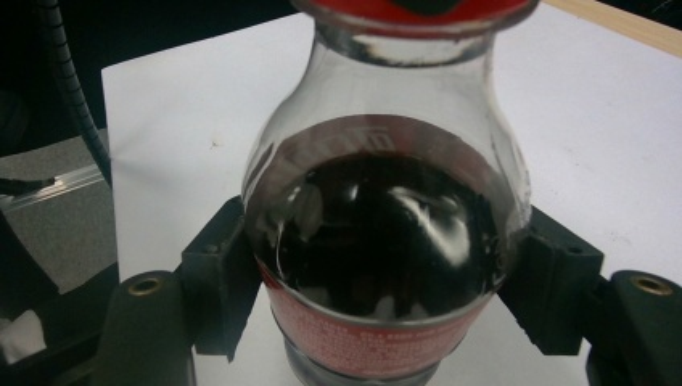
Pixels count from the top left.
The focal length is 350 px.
- What's the distance to pixel x=79, y=201 from the camera position?
- 1261mm.
- How far into the scene is pixel x=565, y=163, counting from the camera?
- 245mm.
- Measured from the camera, is pixel x=277, y=200 farther than pixel x=20, y=211? (yes/no)
- No.
- camera distance: pixel x=79, y=224 less than pixel x=468, y=254? (yes/no)
- No.
- What's the range from the camera to pixel x=341, y=118?
- 64mm.
- Distance of pixel x=79, y=201 relative to pixel x=20, y=211?
- 211mm.
